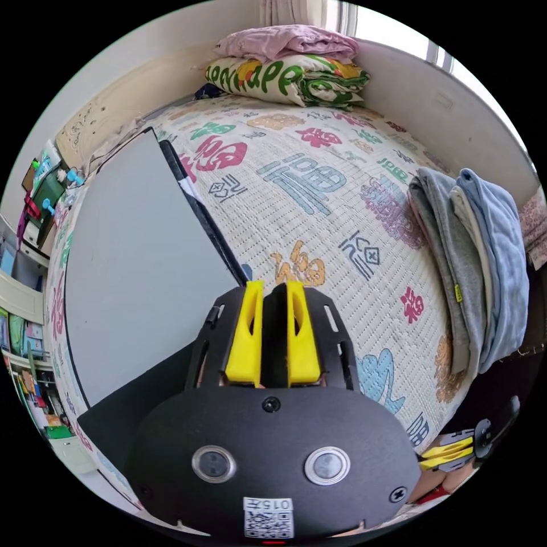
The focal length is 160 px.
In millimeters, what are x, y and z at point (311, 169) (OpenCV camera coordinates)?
(74, -223, 279)

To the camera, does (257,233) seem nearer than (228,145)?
Yes

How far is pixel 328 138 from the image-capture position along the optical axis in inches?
13.39

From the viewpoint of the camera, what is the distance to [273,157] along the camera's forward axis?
293mm

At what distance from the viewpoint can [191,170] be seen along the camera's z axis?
0.923ft

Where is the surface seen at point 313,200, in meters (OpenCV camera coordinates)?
(0.064, -0.132, 0.248)

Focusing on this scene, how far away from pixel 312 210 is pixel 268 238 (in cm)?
8.9

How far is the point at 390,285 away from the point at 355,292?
2.47 inches

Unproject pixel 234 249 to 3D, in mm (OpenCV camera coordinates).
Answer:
(-56, -40, 214)

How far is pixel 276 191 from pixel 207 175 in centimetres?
15.6

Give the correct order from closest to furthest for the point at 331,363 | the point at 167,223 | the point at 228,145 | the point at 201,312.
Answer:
the point at 331,363 < the point at 201,312 < the point at 167,223 < the point at 228,145

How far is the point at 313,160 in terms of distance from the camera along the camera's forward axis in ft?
0.955

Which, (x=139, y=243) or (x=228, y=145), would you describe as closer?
(x=139, y=243)

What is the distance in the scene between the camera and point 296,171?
10.84 inches

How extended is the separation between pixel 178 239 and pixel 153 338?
146 millimetres

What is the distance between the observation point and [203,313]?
0.179 m

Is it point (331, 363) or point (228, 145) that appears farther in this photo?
point (228, 145)

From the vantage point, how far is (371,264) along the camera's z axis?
211 millimetres

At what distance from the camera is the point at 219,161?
0.949ft

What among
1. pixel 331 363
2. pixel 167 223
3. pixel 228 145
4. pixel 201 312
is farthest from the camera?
pixel 228 145

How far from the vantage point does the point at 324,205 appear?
0.244 metres

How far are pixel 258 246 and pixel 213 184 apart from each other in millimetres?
171

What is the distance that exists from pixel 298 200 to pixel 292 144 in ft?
0.719
